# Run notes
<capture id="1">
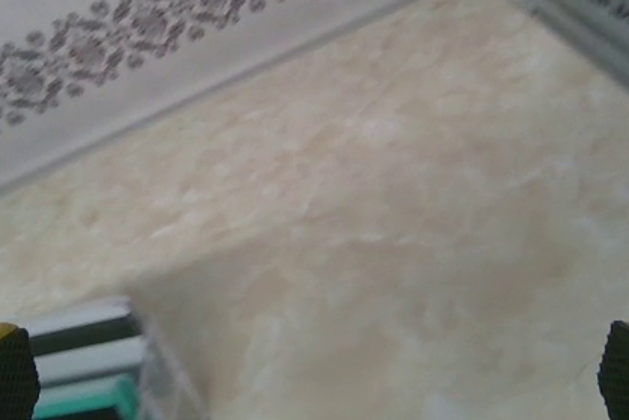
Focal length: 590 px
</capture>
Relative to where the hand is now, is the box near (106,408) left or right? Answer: left
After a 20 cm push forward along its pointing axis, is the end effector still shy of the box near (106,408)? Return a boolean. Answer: False
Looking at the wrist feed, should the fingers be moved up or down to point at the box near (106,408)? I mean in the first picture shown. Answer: down
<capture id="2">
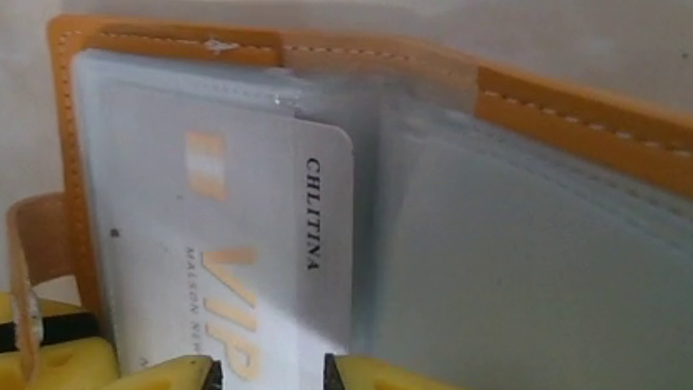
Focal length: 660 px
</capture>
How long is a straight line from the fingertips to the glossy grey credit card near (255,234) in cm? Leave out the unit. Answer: 2.4
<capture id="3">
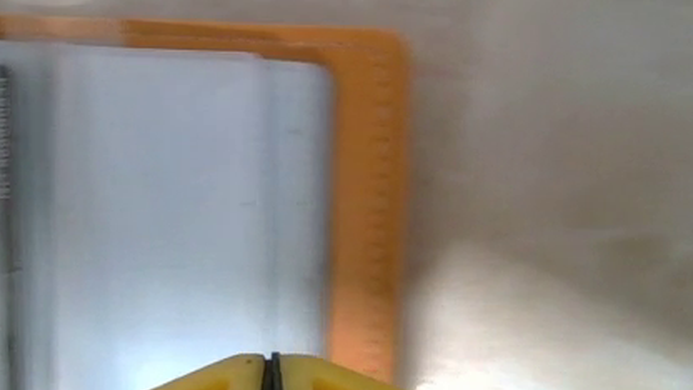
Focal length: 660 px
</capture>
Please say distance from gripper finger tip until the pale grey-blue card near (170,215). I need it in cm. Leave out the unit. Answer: 4.3
